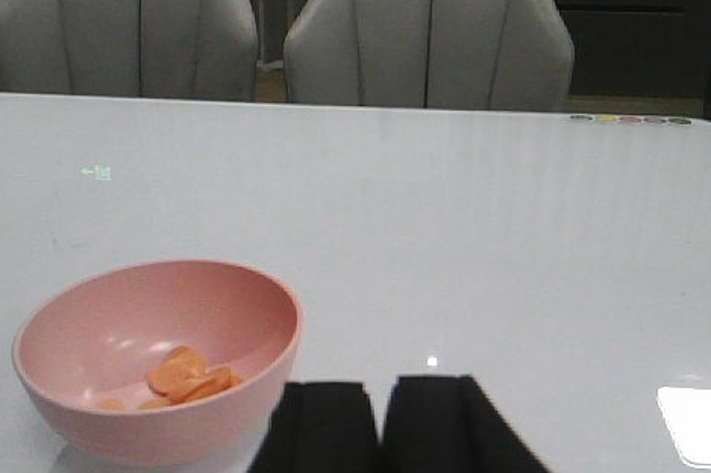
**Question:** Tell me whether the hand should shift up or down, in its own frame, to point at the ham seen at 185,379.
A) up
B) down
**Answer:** B)

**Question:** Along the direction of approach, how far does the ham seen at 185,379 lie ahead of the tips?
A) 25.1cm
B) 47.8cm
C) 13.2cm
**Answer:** A)

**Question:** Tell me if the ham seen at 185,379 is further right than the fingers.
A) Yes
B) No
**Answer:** B)

